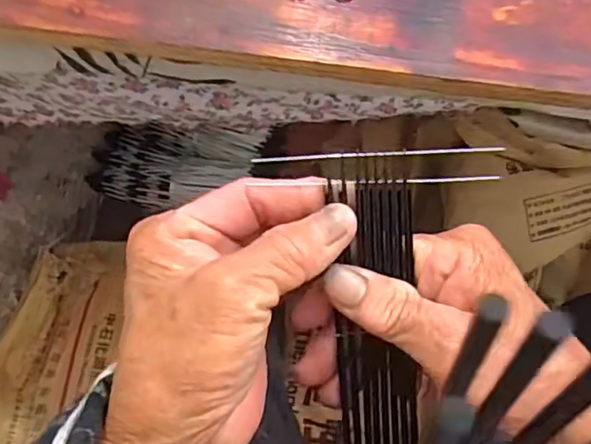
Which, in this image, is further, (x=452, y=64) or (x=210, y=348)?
(x=452, y=64)

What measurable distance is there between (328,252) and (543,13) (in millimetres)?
224

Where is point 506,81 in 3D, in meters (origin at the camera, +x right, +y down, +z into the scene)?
(0.122, -0.081, 0.325)

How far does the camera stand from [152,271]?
0.215 metres

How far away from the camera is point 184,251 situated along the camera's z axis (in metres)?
0.220

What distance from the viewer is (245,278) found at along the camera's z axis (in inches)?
7.95

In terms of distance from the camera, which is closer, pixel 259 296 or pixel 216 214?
pixel 259 296

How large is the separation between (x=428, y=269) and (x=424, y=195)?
0.727 m

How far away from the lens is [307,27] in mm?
351

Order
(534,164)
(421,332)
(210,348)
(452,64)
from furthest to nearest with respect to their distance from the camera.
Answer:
(534,164) > (452,64) > (421,332) > (210,348)

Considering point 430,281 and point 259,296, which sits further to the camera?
point 430,281

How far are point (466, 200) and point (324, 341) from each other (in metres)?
0.591

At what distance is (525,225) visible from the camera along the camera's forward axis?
789 millimetres

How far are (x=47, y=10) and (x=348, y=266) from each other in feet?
0.884

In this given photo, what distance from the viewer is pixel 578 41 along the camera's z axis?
33.1 centimetres

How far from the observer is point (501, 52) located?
32.8 cm

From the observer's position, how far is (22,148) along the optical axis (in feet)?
2.806

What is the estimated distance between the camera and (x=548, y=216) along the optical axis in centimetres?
79.5

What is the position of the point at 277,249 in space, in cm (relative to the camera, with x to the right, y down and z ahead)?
(-0.7, 1.0, 21.4)

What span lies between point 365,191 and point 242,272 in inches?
2.47

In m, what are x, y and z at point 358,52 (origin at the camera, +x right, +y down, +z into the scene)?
(0.038, -0.102, 0.342)

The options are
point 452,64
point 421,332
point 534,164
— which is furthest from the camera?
point 534,164

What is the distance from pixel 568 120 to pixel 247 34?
517mm
